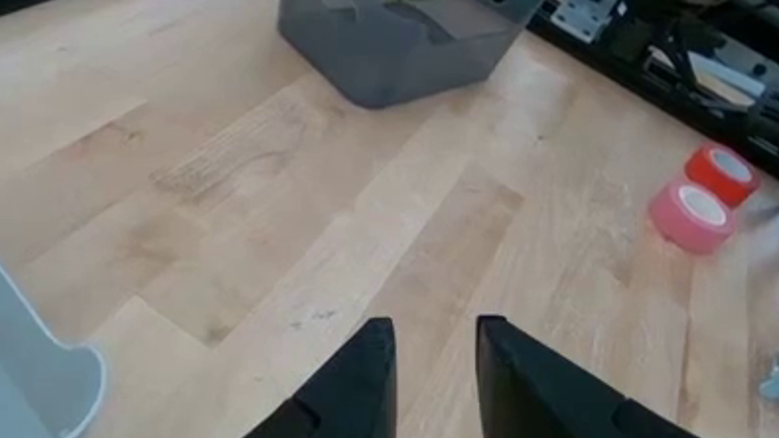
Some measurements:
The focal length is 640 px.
- Figure out the three-component gripper-frame offset to the grey bin at [357, 14]. [meters]
= 0.022 to the left / 0.043 up / 0.364 forward
